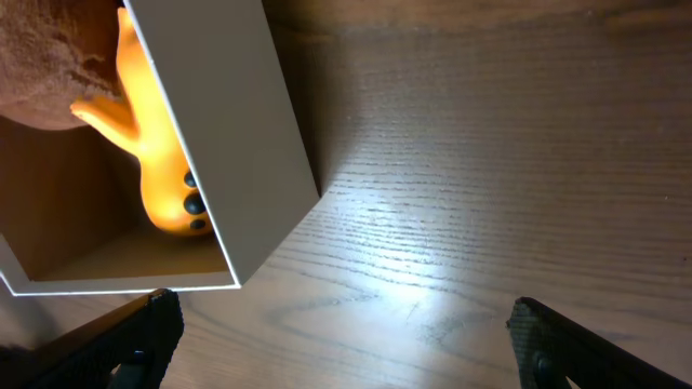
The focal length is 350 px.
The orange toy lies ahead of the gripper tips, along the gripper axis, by 120 mm.
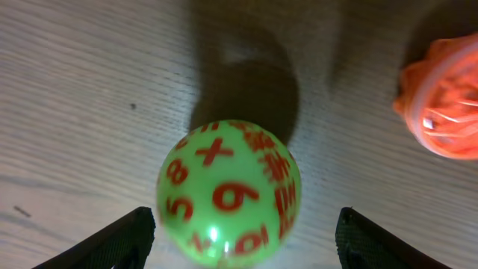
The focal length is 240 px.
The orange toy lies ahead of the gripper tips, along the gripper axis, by 22 mm.
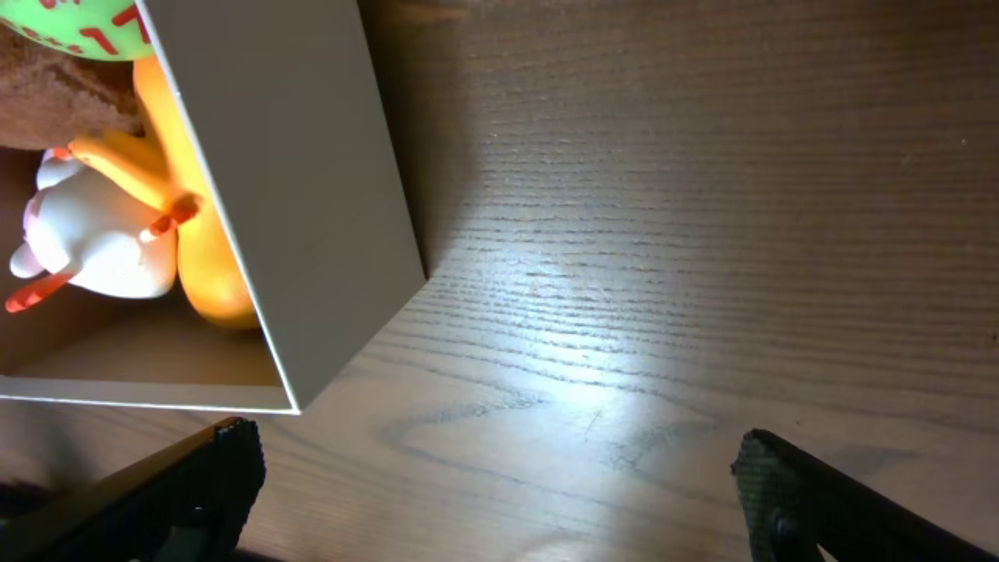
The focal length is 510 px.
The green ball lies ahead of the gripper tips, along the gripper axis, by 84 mm.
